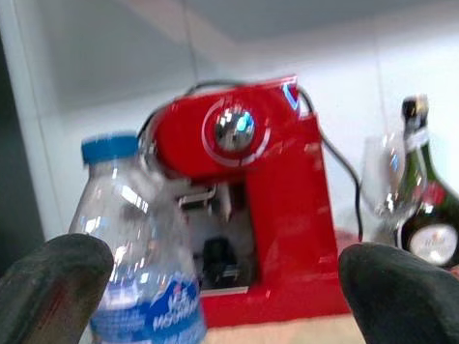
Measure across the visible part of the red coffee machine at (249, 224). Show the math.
Actual size ~ 26.8 cm
Edge pixels: (225, 90), (267, 321)
Size in the image = sqrt((267 - 225)**2 + (321 - 90)**2) = 235 px
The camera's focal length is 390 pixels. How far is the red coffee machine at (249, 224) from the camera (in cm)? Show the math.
Depth = focal length * actual size / size in the image = 390 * 26.8 / 235 = 44.5 cm
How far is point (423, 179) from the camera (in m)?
0.523
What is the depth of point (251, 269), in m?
0.499
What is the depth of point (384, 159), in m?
0.501
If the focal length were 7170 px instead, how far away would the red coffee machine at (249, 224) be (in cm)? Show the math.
Depth = focal length * actual size / size in the image = 7170 * 26.8 / 235 = 817.7 cm
